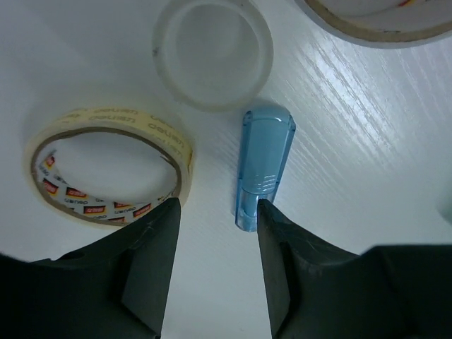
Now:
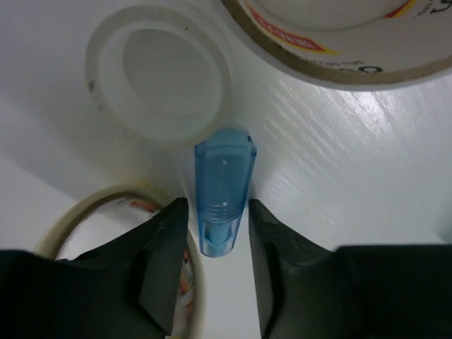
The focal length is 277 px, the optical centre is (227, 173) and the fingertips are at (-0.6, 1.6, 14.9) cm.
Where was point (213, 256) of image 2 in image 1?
[246, 230]
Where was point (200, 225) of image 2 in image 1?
[238, 194]
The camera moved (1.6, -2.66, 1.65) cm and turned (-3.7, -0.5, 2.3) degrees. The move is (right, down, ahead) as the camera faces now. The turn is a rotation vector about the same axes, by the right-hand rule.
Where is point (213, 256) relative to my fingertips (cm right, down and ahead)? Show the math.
In image 1: (246, 230)
Lens distortion: small
Corrected for the turn = (246, 230) rotated by (3.7, 0.5, -2.3) degrees = (250, 211)
Parallax in y = 211 - 256 = -45 px
Pixels from centre = 211 - 173 = 38 px
Depth = (focal length * move down - pixels from centre * move ahead) / parallax = (277 * (-2.66) - 38 * 1.65) / (-45) = (-736.82 - 62.7) / (-45) = -799.52 / (-45) = 17.8 cm
Right of the camera = (x - centre x) * depth / focal length = (213 - 227) * 17.8 / 277 = -0.9 cm
Down from the camera = (y - centre y) * depth / focal length = (256 - 173) * 17.8 / 277 = 5.3 cm
From the fingertips = (right, down, depth) - fingertips = (-0.9, 5.3, 17.8) - (-0.6, 1.6, 14.9) = (-0.3, 3.7, 2.9) cm
Is that point where the fingertips would close? no
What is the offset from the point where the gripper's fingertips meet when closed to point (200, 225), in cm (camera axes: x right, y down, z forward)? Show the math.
In image 1: (238, 194)
Lens distortion: small
Corrected for the turn = (238, 194) rotated by (3.7, 0.5, -2.3) degrees = (241, 176)
Parallax in y = 176 - 225 = -49 px
Pixels from centre = 176 - 173 = 3 px
Depth = (focal length * move down - pixels from centre * move ahead) / parallax = (277 * (-2.66) - 3 * 1.65) / (-49) = (-736.82 - 4.95) / (-49) = -741.77 / (-49) = 15.1 cm
Right of the camera = (x - centre x) * depth / focal length = (200 - 227) * 15.1 / 277 = -1.5 cm
Down from the camera = (y - centre y) * depth / focal length = (225 - 173) * 15.1 / 277 = 2.8 cm
From the fingertips = (right, down, depth) - fingertips = (-1.5, 2.8, 15.1) - (-0.6, 1.6, 14.9) = (-0.9, 1.2, 0.2) cm
Is that point where the fingertips would close? yes
